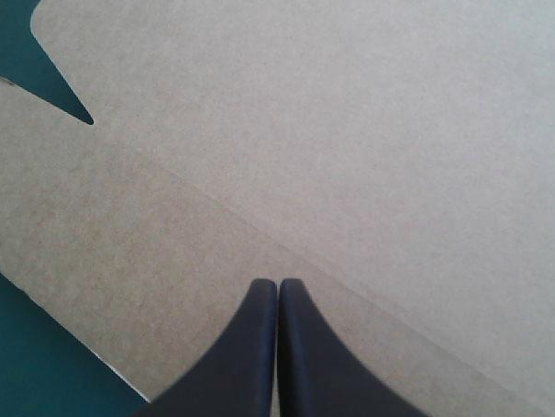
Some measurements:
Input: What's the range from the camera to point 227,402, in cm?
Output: About 6.7 centimetres.
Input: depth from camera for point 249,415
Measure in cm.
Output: The depth is 6.4 centimetres.
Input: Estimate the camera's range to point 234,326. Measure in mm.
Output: Point 234,326 sits about 93 millimetres away.
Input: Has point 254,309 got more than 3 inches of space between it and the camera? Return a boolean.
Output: True
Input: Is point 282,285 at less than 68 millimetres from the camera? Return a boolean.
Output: False
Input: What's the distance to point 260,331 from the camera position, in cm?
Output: Somewhere near 9.1 centimetres.
